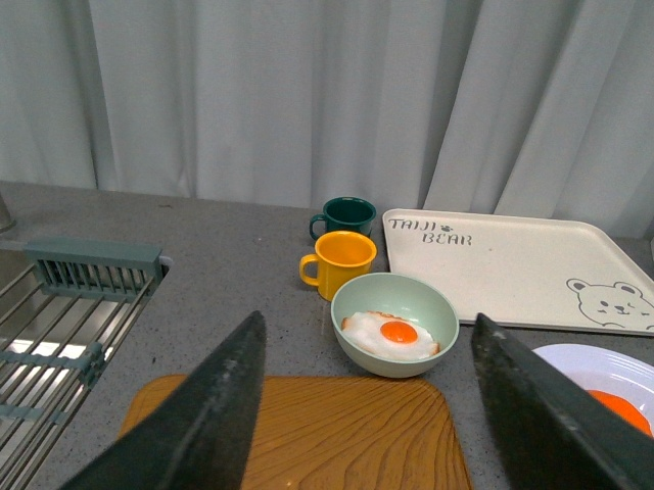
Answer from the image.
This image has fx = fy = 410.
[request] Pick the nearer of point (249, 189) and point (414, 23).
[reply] Point (414, 23).
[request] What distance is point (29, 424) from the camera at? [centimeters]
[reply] Around 42.1 cm.
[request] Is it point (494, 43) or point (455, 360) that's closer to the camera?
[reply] Pretty sure it's point (455, 360).
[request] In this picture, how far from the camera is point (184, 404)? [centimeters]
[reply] Looks like 6.7 cm.
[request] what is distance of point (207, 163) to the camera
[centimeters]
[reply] I'd say 69.2 cm.
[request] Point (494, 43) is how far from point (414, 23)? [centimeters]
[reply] About 11.2 cm, straight-line.
